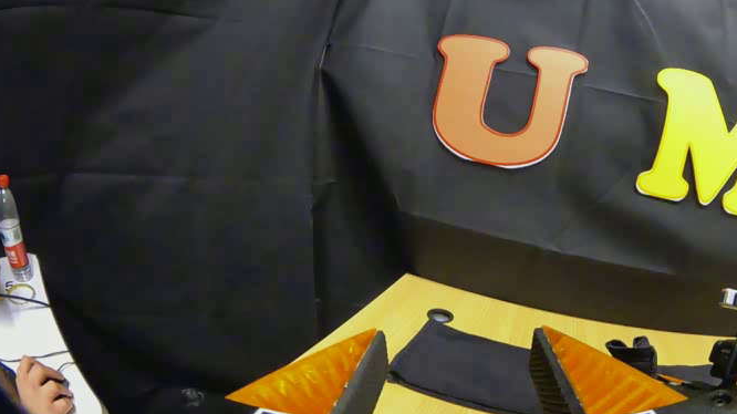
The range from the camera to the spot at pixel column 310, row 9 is 70 centimeters.
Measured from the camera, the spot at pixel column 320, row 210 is 89 centimeters away.
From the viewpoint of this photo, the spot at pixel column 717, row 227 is 45 centimeters away.
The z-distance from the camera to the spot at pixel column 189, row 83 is 62 centimeters.
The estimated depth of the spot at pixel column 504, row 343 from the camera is 56 centimeters.
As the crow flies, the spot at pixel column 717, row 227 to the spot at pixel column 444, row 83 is 69 centimeters.
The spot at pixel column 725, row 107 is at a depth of 41 centimeters.
